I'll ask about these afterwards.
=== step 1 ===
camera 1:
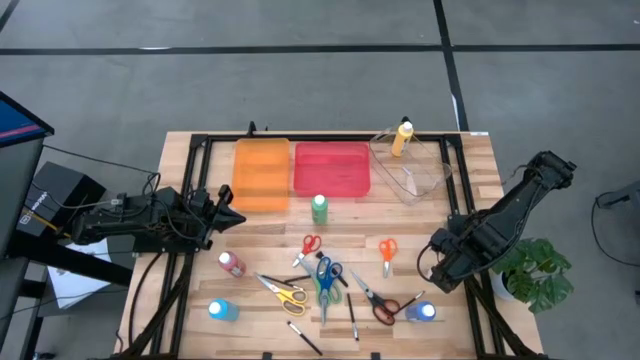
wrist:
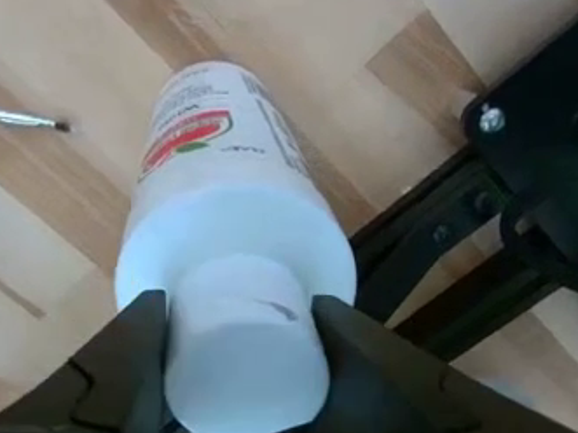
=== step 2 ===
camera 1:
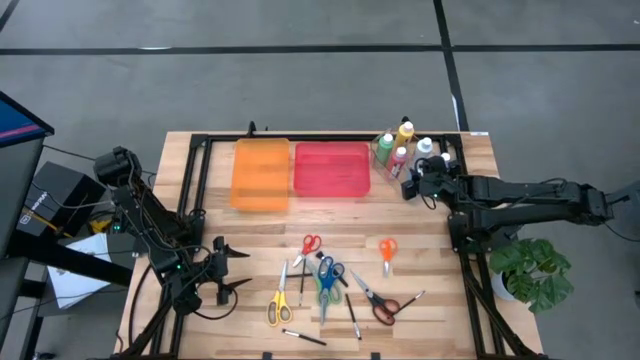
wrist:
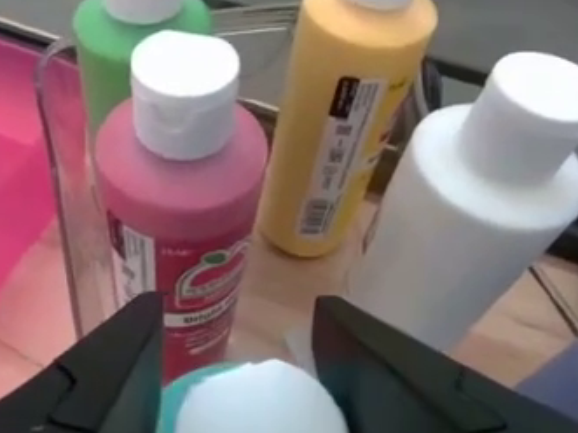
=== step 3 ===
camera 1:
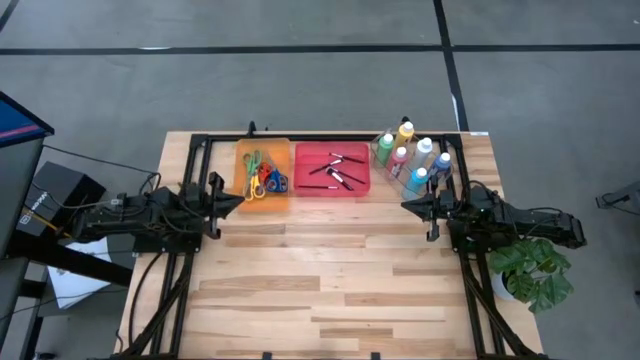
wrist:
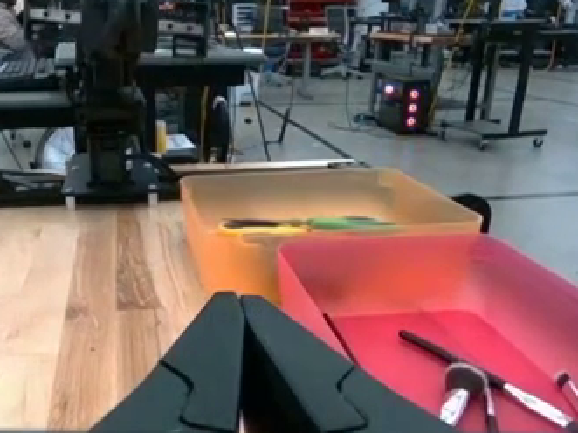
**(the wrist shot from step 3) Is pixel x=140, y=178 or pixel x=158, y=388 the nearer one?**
pixel x=158, y=388

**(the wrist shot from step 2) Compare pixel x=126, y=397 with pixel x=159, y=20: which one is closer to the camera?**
pixel x=126, y=397

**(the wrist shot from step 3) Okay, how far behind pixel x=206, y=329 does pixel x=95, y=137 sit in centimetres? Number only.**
61.5

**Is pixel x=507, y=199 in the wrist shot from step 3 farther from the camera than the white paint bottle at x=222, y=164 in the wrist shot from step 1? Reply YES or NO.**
YES.

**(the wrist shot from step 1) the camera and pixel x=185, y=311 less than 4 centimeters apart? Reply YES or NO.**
NO.

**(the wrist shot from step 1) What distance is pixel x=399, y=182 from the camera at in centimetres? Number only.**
26.6

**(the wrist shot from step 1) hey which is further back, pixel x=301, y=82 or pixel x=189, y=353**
pixel x=301, y=82

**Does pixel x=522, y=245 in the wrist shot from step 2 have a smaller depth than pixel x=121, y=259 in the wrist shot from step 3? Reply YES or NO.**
YES.

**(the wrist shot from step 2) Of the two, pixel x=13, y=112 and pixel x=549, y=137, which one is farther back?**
pixel x=13, y=112

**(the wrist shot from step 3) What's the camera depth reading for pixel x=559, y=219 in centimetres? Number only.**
323.5

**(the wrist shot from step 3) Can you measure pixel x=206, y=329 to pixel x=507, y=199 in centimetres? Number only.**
363.9

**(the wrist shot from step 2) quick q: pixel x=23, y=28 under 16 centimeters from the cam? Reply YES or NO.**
NO.

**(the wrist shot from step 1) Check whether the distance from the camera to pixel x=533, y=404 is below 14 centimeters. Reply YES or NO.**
NO.

